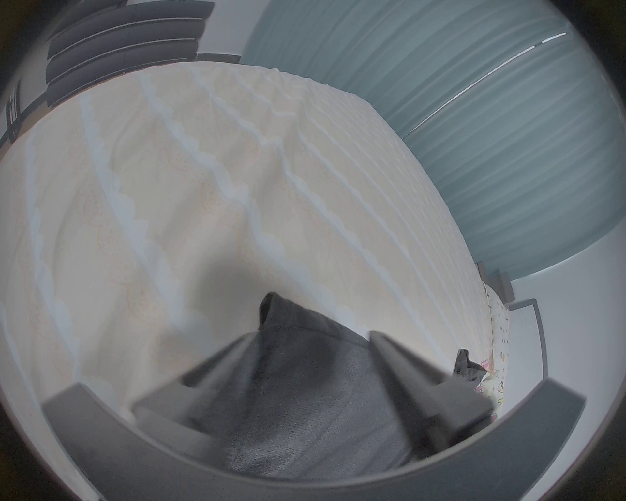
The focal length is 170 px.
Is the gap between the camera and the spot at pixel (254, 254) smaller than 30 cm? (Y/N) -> Y
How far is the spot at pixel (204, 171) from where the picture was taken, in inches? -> 4.5 in
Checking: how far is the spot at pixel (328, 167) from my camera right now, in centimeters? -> 21.2 cm
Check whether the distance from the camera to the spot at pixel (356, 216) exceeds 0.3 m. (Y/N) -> N
